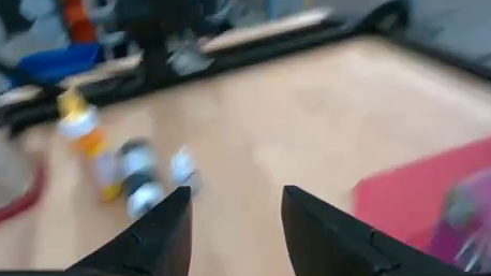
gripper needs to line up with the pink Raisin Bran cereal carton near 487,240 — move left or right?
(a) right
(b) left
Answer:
a
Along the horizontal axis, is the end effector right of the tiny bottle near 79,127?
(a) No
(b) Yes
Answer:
b
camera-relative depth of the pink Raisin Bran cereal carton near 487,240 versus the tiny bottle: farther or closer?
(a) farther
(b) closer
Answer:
b
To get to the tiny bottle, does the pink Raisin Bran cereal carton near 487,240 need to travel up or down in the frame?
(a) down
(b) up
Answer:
b
